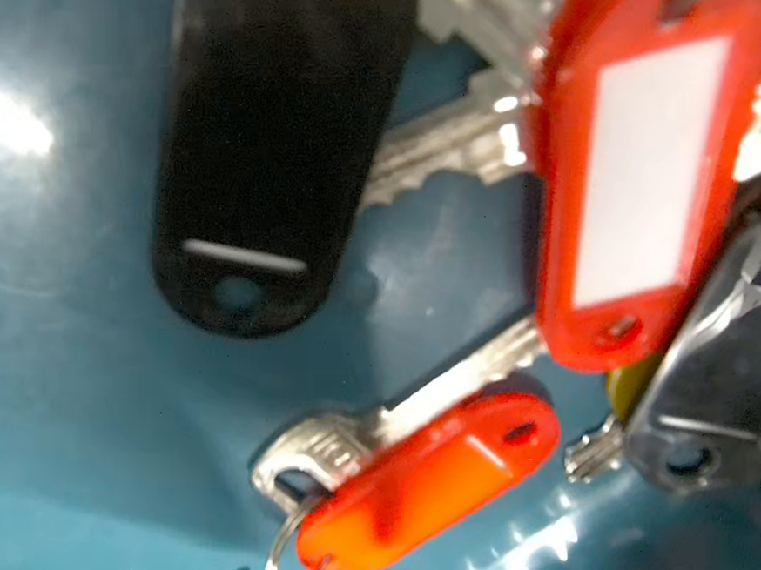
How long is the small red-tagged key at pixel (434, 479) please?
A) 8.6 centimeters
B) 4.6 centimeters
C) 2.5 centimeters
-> B
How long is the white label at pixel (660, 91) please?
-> 2.7 centimeters
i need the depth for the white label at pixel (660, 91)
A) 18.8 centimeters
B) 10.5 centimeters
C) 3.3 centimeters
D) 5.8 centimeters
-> D
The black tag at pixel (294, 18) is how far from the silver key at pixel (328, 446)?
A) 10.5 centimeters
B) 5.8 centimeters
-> B
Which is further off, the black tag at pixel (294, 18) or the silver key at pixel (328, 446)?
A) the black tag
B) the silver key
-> B
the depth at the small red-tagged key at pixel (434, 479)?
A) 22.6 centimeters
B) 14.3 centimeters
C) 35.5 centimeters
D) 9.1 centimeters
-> D
